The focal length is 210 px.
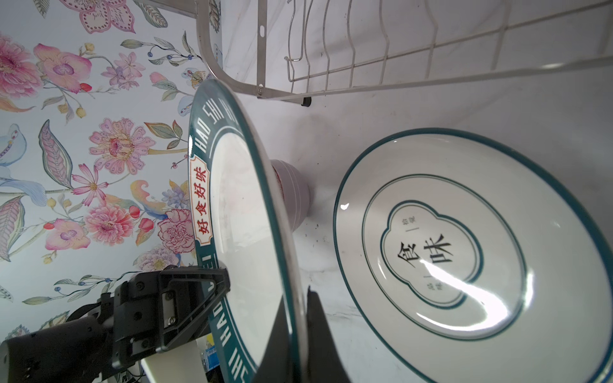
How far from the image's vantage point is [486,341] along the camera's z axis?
0.541 ft

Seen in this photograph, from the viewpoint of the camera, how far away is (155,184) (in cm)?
68.4

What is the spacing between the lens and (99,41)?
1.823 ft

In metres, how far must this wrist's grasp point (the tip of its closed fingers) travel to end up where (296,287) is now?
0.038

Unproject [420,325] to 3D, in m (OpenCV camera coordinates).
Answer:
(0.118, 0.131, 0.208)

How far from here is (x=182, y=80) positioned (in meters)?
0.672

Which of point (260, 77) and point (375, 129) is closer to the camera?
point (375, 129)

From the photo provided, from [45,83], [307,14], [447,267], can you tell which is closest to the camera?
[447,267]

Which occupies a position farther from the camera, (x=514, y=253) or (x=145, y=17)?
(x=145, y=17)

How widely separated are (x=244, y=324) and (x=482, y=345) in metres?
0.187

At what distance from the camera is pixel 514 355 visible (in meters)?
0.151

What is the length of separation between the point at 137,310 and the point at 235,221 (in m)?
0.124

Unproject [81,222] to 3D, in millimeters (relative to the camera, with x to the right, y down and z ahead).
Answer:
(-610, 110, 604)

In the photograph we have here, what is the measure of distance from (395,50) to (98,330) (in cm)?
40.0

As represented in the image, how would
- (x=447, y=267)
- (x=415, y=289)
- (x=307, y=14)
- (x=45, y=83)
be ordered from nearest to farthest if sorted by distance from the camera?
(x=447, y=267) → (x=415, y=289) → (x=307, y=14) → (x=45, y=83)

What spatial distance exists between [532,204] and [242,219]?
19.9 centimetres

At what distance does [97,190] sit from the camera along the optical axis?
60.9cm

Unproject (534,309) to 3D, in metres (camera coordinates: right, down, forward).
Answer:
(0.156, 0.079, 0.141)

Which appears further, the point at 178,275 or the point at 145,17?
the point at 145,17

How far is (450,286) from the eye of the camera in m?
0.182

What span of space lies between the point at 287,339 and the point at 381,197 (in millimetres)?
193

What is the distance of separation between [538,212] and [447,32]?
0.448 feet

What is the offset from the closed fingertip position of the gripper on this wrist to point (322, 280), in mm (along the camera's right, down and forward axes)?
(38, 93, 239)

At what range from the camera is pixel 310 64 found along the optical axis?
31.4cm

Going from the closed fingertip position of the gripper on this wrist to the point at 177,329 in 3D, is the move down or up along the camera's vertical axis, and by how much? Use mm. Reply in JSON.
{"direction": "down", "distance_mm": 75}

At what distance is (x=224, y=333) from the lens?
187mm

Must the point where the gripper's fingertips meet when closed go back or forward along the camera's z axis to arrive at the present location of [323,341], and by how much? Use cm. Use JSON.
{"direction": "back", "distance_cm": 2.9}
